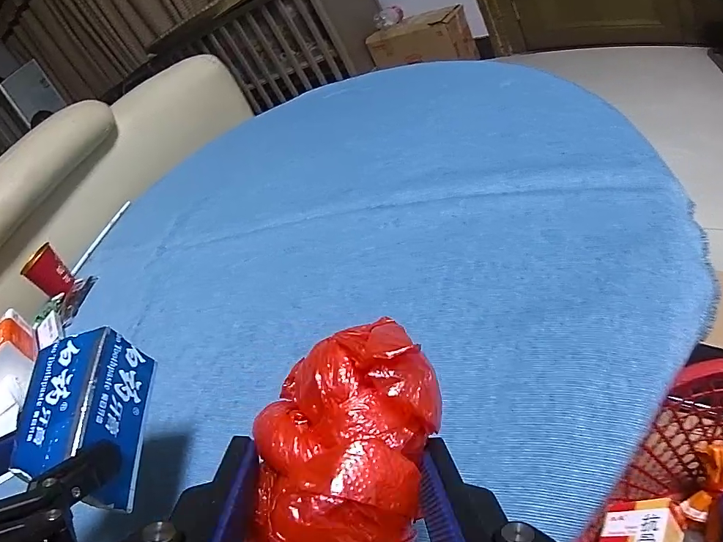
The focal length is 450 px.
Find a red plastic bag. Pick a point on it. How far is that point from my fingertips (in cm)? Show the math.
Where the fingertips would meet: pixel (334, 452), depth ≈ 12.9 cm
Red plastic bag: pixel (354, 414), depth ≈ 11.0 cm
Forward = object depth − fingertip depth = 11.0 − 12.9 = -1.9 cm
Right of the fingertips ≈ 0.5 cm
Down from the fingertips ≈ -1.5 cm
Total distance = √(forward² + right² + down²) = √((-1.9)² + 0.5² + (-1.5)²) = 2.5 cm
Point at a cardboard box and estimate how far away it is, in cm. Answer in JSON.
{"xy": [436, 34], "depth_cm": 174.7}
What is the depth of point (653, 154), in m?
0.272
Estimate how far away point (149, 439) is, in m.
0.311
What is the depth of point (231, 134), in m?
0.774
